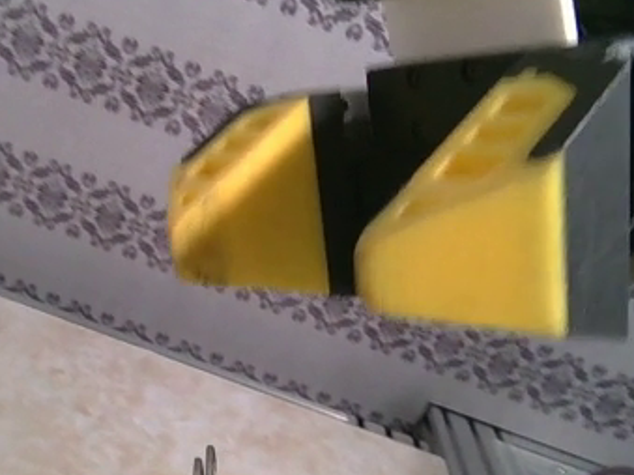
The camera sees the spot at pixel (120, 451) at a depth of 51 cm.
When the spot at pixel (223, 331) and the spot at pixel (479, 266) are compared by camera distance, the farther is the spot at pixel (223, 331).
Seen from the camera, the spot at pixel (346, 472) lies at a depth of 61 cm.
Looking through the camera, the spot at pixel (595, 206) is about 15 cm away.
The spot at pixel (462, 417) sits 78 cm from the camera.
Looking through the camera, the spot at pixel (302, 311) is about 74 cm away.
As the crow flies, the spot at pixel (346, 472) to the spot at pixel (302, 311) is 18 cm.
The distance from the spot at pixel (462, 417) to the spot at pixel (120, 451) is 40 cm.
